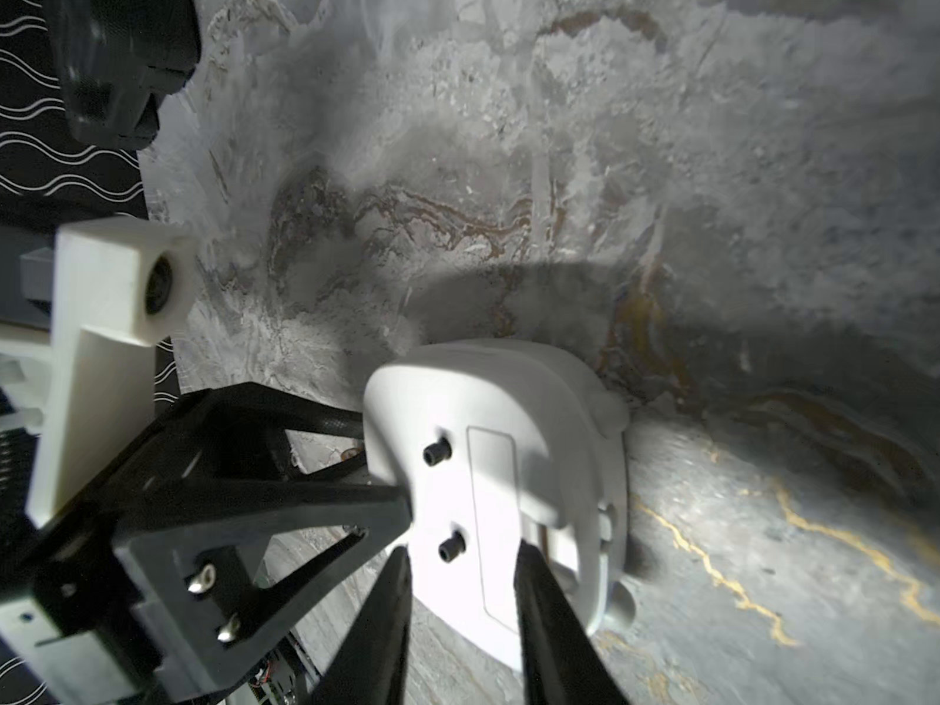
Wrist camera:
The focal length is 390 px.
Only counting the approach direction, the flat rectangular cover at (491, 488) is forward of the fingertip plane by 0.8 in.
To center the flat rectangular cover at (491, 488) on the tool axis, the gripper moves 0.2 in right and 0.2 in up.
